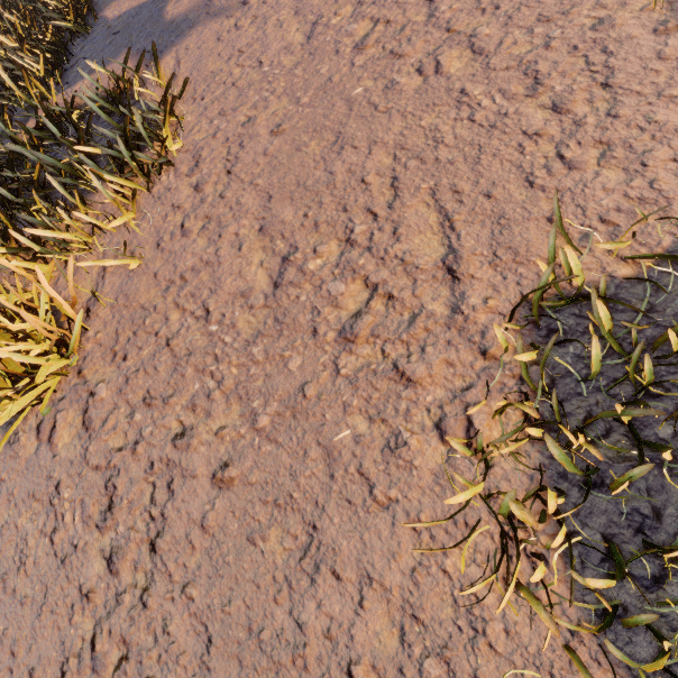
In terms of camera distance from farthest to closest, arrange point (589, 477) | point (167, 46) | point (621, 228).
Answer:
point (167, 46) > point (621, 228) > point (589, 477)

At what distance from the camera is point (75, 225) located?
556 cm

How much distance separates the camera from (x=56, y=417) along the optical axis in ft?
15.2

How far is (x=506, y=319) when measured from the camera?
3.50 metres

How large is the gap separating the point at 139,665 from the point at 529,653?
3.52 meters

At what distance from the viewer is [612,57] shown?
13.9ft

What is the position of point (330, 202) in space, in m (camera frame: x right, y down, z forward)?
(-0.11, -1.80, 4.70)

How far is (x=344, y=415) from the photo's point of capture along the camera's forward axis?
11.8 ft

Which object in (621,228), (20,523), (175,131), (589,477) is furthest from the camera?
(175,131)

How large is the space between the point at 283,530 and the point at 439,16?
7336mm

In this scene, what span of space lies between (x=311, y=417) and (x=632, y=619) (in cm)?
272

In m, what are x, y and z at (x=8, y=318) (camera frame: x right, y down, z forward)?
(-4.63, -0.29, 5.04)

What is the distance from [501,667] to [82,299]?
20.9 feet

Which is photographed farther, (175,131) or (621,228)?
(175,131)

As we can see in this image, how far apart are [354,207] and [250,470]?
3327 mm

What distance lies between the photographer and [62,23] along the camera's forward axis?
867 cm

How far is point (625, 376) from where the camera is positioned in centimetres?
293

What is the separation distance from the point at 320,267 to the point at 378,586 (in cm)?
326

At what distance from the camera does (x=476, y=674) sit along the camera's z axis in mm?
2644

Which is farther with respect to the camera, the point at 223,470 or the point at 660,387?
the point at 223,470

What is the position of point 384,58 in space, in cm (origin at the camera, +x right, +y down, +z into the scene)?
(70, -431, 546)

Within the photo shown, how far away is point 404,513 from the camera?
3.13 m
